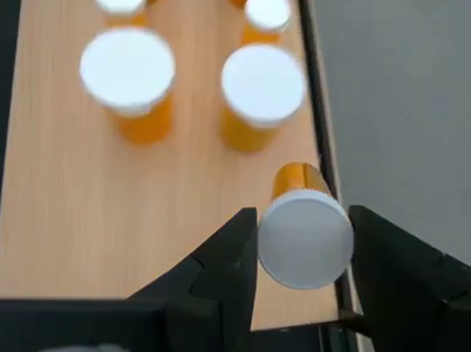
To place the orange white-capped medicine bottle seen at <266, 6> at the white cap seen at <128, 59>, the robot would have to move it horizontally to the left in the image.
For the white cap seen at <128, 59> versus the orange white-capped medicine bottle in the camera frame, the vertical direction is down.
